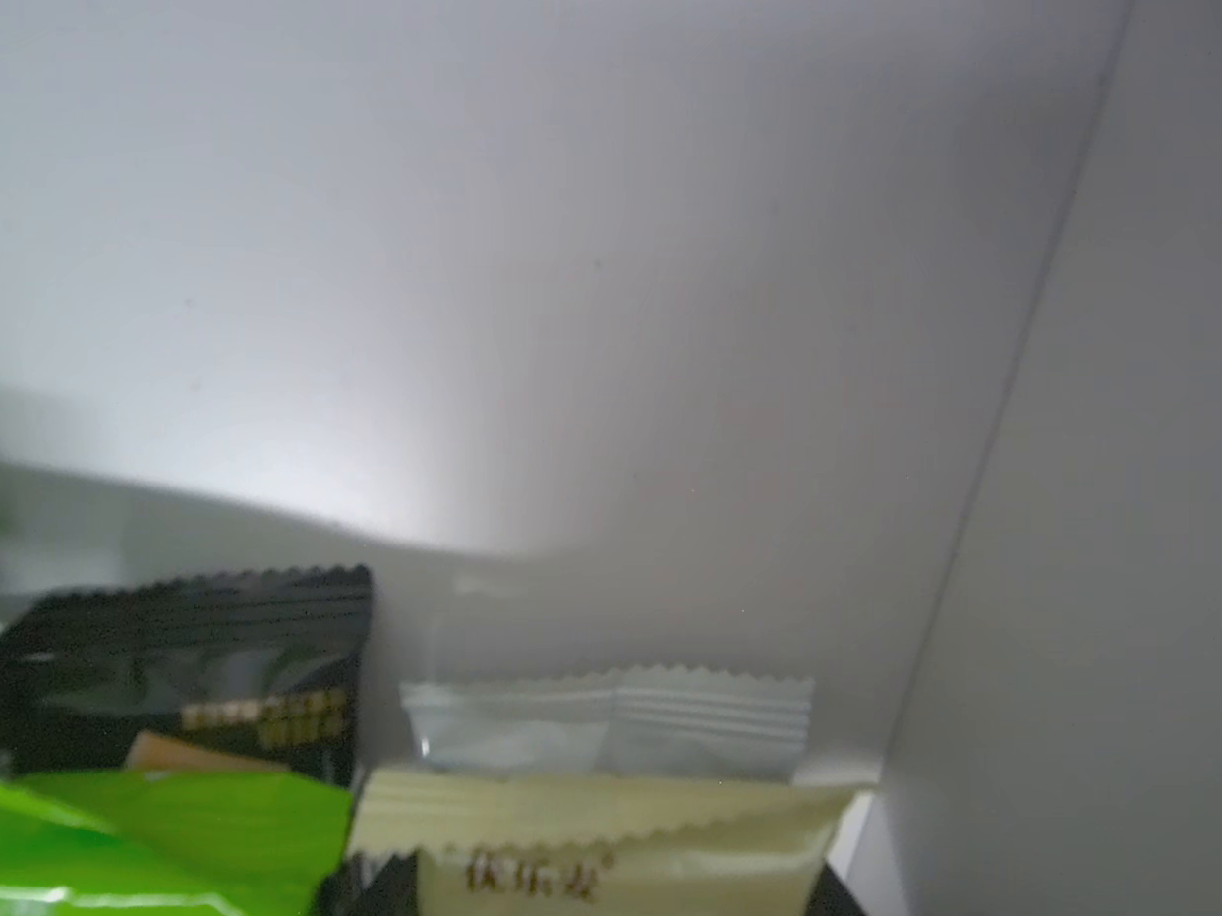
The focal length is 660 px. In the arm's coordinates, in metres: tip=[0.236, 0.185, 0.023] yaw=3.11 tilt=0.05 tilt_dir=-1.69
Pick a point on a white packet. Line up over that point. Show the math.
White packet: pixel (697, 723)
Where the gripper would land: (613, 786)
Gap right in the image ≈ 0.012 m
Gap up in the image ≈ 0.013 m
Image right, in the arm's axes = (cos(yaw), sin(yaw)) = (cos(3.11), sin(3.11)) = (-1.000, 0.032)
Image up, in the arm's axes = (-sin(yaw), cos(yaw)) = (-0.032, -1.000)
Move = gap right * image right + gap up * image up = 0.012 * (-1.000, 0.032) + 0.013 * (-0.032, -1.000) = (-0.012, -0.013) m
New position = tip + move = (0.236, 0.185) + (-0.012, -0.013) = (0.224, 0.172) m
Distance to move = sqrt((-0.012)^2 + (-0.013)^2) = 0.018 m
Already lined up (within 0.02 m)? 0.018 < 0.02, so yes
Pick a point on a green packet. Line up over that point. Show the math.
Green packet: pixel (87, 895)
Where the gripper would land: (613, 786)
Gap right in the image ≈ -0.055 m
Gap up in the image ≈ 0.017 m (as if seen from straight overhead; perspective puts the point's pixel below the landing spot)
Image right, in the arm's axes = (cos(yaw), sin(yaw)) = (cos(3.11), sin(3.11)) = (-1.000, 0.032)
Image up, in the arm's axes = (-sin(yaw), cos(yaw)) = (-0.032, -1.000)
Move = gap right * image right + gap up * image up = -0.055 * (-1.000, 0.032) + 0.017 * (-0.032, -1.000) = (0.054, -0.019) m
New position = tip + move = (0.236, 0.185) + (0.054, -0.019) = (0.290, 0.166) m
Distance to move = sqrt(0.054^2 + (-0.019)^2) = 0.057 m
Already lined up (within 0.02 m)? 0.057 >= 0.02, so no
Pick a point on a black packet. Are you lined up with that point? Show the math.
Black packet: pixel (219, 662)
Where the gripper would land: (613, 786)
Gap right in the image ≈ -0.050 m
Gap up in the image ≈ 0.027 m
Image right, in the arm's axes = (cos(yaw), sin(yaw)) = (cos(3.11), sin(3.11)) = (-1.000, 0.032)
Image up, in the arm's axes = (-sin(yaw), cos(yaw)) = (-0.032, -1.000)
Move = gap right * image right + gap up * image up = -0.050 * (-1.000, 0.032) + 0.027 * (-0.032, -1.000) = (0.049, -0.029) m
New position = tip + move = (0.236, 0.185) + (0.049, -0.029) = (0.285, 0.156) m
Distance to move = sqrt(0.049^2 + (-0.029)^2) = 0.057 m
Lined up (within 0.02 m)? 0.057 >= 0.02, so no
